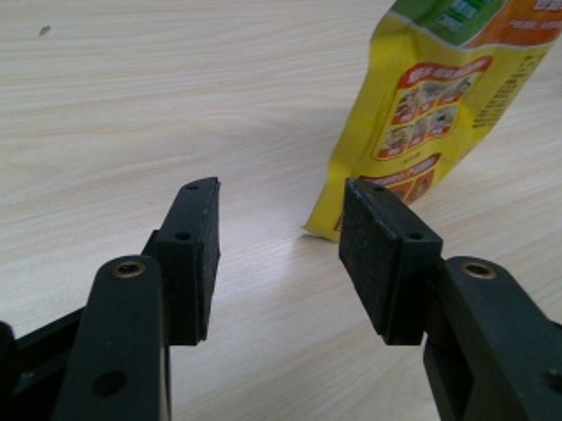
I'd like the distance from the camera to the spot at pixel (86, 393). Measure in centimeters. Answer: 4.6 cm
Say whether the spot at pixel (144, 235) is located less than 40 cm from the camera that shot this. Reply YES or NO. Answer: YES
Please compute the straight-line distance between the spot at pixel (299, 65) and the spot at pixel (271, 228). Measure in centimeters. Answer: 16.6 cm
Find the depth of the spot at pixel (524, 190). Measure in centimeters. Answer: 26.3 cm
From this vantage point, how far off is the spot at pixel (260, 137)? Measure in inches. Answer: 9.3 in
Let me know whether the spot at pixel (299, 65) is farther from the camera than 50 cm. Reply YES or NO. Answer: NO
